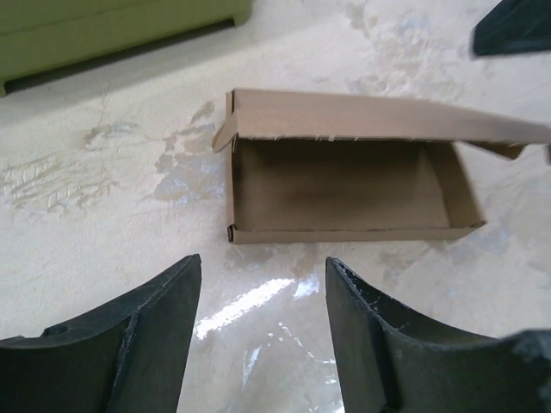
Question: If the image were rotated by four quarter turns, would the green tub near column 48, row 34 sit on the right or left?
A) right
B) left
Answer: B) left

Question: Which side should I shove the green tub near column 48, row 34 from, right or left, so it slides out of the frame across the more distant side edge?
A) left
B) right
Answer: A) left

